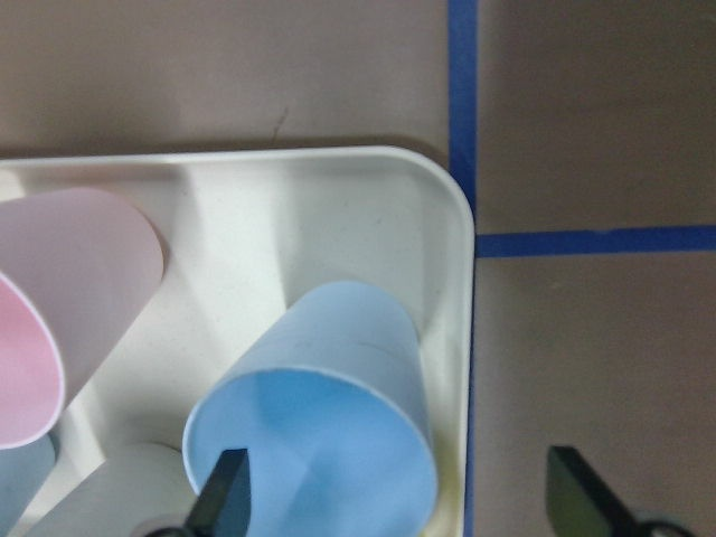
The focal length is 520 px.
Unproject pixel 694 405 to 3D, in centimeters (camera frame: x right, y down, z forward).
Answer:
(14.2, 5.9, 22.1)

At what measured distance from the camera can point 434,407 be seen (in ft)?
0.770

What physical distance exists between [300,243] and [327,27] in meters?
0.082

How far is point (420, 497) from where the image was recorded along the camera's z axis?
0.159 meters

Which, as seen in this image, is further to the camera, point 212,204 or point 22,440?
point 212,204

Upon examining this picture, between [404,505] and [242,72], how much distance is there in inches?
6.37

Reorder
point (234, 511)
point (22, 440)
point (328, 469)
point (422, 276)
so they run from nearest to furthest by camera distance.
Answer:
point (234, 511), point (22, 440), point (328, 469), point (422, 276)

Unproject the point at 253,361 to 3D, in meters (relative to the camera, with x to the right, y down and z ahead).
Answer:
(-0.031, 0.027, 0.146)

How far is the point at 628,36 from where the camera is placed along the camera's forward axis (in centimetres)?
17.1

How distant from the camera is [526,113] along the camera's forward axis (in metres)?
0.185

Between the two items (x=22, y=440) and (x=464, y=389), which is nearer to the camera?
(x=22, y=440)

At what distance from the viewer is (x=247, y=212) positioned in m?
0.211

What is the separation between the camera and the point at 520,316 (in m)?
0.216

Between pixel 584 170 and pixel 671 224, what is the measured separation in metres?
0.039

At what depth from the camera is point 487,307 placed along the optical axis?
21.7 cm

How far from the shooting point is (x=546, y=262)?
0.205m

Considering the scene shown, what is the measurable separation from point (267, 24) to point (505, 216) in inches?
4.44

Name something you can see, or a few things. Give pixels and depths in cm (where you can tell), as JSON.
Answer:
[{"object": "IKEA cup", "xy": [324, 414]}, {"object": "tray", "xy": [336, 190], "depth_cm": 20.2}]
